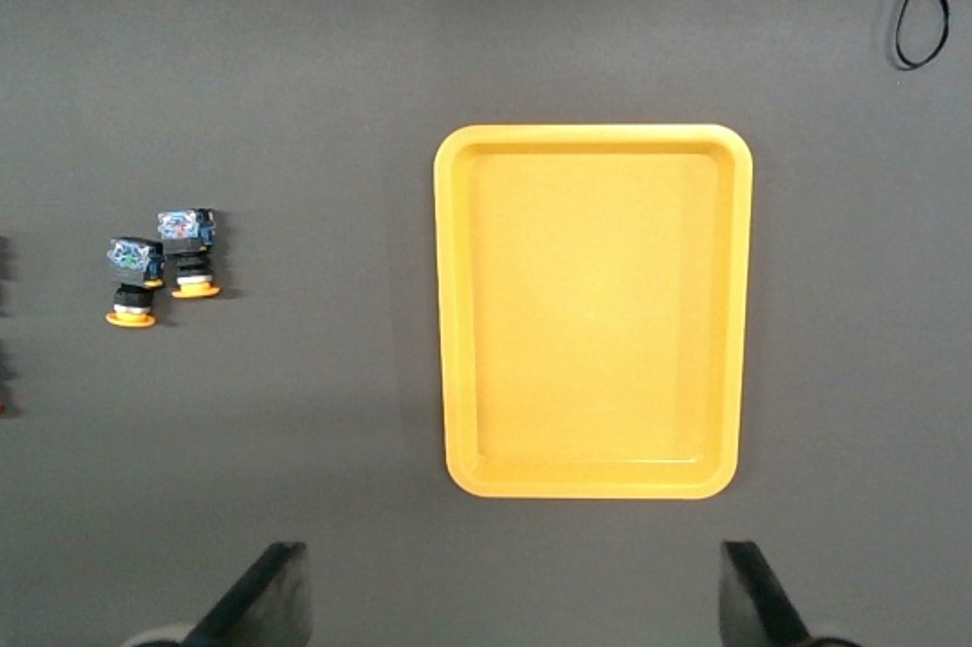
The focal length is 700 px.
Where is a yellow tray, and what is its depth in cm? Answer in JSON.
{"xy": [593, 309], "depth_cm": 63.6}
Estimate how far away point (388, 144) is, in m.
0.616
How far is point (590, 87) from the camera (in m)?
0.597
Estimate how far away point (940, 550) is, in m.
0.673
